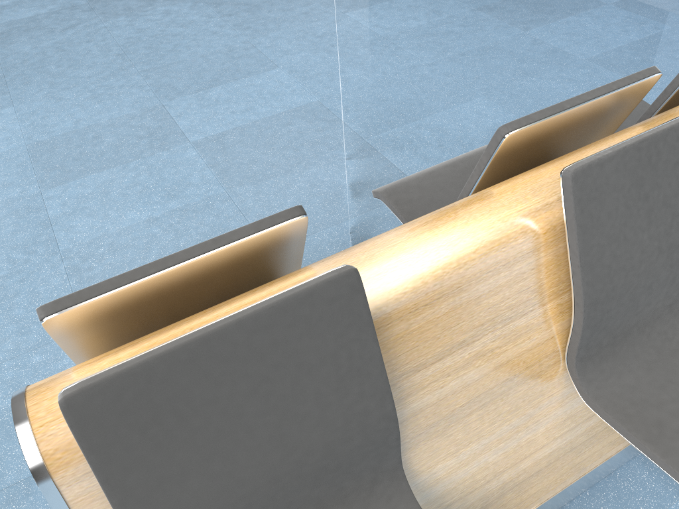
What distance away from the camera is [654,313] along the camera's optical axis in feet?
4.65

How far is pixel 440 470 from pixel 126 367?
2.51 ft

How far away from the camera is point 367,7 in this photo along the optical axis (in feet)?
13.7

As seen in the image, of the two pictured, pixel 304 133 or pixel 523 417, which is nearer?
pixel 523 417

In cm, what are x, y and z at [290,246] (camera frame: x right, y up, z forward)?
(-10, 2, 117)

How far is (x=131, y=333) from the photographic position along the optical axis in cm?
114

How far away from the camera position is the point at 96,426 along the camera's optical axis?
849 mm

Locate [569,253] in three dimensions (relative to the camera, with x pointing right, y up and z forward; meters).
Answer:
(0.48, 0.00, 1.22)

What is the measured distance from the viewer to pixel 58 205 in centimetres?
267

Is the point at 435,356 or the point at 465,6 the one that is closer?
the point at 435,356

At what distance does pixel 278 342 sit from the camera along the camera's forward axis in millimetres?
944

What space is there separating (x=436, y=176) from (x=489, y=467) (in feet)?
3.14

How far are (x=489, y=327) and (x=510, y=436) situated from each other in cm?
32

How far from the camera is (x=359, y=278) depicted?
3.22 feet

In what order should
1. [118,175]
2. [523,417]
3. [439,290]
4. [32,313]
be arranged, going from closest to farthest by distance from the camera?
[439,290] → [523,417] → [32,313] → [118,175]

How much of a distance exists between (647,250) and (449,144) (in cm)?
164

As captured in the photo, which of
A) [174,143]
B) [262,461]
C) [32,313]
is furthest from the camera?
[174,143]

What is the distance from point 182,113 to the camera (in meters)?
3.22

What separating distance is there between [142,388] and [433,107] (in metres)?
2.56

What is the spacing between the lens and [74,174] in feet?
9.34

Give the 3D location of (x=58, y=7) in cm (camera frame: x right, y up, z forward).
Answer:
(-218, 192, 457)

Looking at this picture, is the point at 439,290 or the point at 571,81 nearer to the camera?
the point at 439,290

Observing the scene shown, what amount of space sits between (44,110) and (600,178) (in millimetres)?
3170
